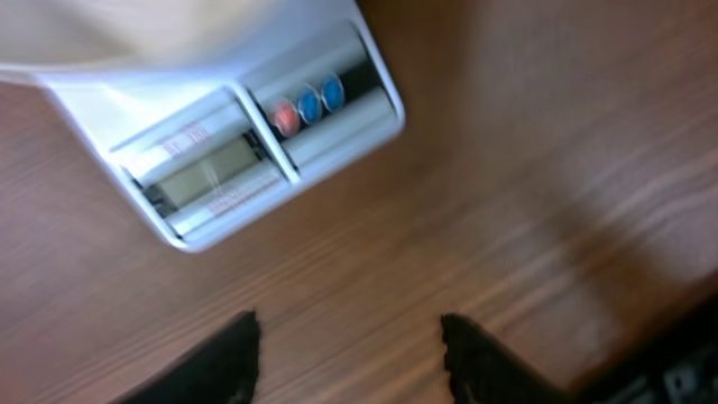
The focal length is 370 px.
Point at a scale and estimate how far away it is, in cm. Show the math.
Location: (215, 136)
Opposite edges: (105, 169), (374, 45)
Size in the image = √((374 − 105)² + (169 − 45)²) = 296 px
Physical size ≈ 15.3 cm
Distance from the camera = focal length × physical size ÷ size in the image = 370 × 15.3 ÷ 296 = 19.1 cm
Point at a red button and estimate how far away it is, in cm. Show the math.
Location: (285, 117)
Opposite edges: (276, 107), (297, 130)
Size in the image = √((297 − 276)² + (130 − 107)²) = 31 px
Physical size ≈ 1.6 cm
Distance from the camera = focal length × physical size ÷ size in the image = 370 × 1.6 ÷ 31 = 19.1 cm
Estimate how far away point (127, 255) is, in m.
0.209
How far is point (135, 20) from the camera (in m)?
0.163
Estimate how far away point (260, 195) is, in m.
0.204
